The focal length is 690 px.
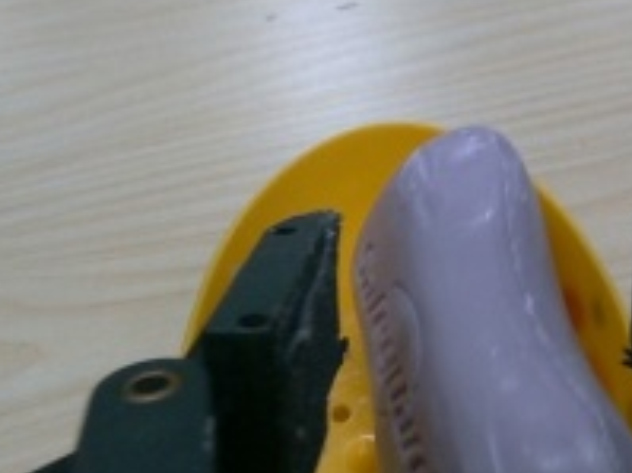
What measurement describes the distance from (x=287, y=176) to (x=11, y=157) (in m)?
0.155

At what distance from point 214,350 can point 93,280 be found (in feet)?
0.498

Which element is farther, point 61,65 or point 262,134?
point 61,65

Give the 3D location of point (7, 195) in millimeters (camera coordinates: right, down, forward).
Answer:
(-100, -14, 247)

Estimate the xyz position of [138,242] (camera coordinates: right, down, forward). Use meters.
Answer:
(-0.053, 0.002, 0.223)

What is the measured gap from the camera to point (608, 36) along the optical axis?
260mm

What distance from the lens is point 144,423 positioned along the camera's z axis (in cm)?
6.5

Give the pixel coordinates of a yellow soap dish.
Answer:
(296,185)

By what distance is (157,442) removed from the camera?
62 mm

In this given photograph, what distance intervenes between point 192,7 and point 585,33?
0.172 metres

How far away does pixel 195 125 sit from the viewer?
0.258 meters

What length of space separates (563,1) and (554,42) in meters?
0.032

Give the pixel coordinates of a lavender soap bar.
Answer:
(481, 309)

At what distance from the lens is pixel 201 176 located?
0.239 meters

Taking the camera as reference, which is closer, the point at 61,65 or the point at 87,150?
the point at 87,150

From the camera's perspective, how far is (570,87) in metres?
0.243

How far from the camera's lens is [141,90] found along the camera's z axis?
10.94 inches

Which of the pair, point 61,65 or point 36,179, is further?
point 61,65

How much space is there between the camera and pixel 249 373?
73 millimetres
